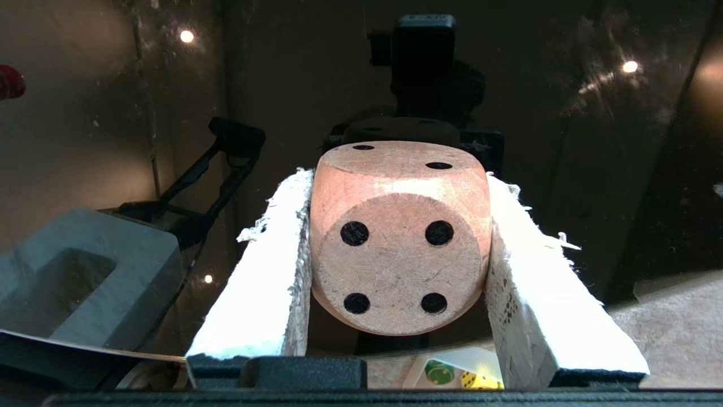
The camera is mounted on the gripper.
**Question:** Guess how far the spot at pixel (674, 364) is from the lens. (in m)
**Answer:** Approximately 0.639 meters.

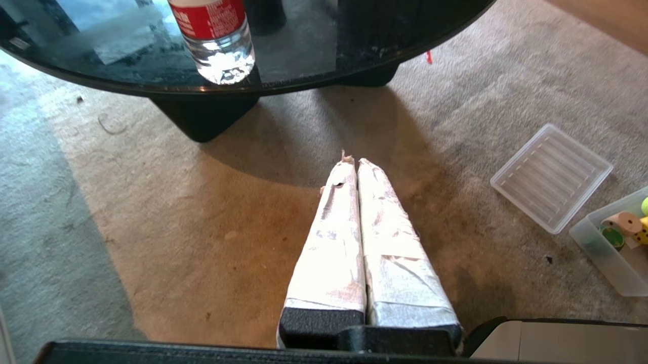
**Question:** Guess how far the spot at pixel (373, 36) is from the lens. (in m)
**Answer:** Approximately 0.403 meters.

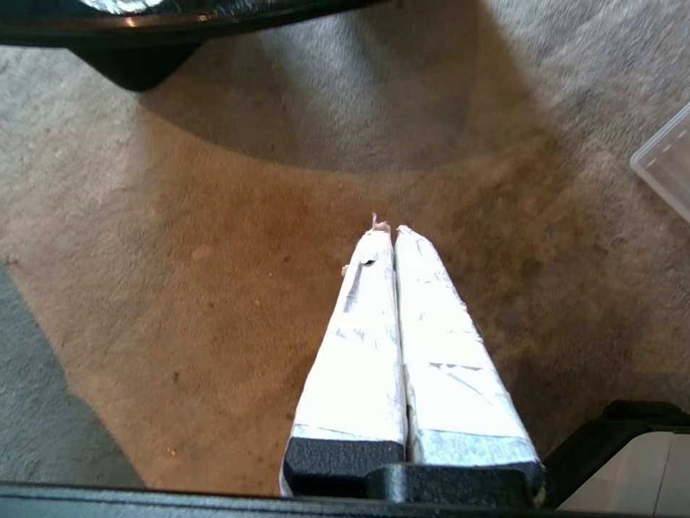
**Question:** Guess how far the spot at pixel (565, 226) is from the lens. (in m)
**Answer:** Approximately 0.662 meters.

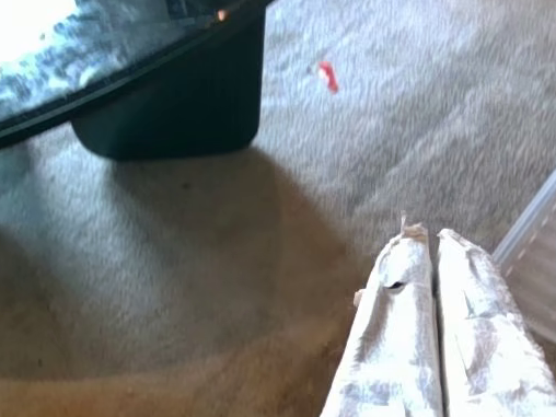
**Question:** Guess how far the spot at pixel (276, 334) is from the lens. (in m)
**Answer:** Approximately 0.847 meters.

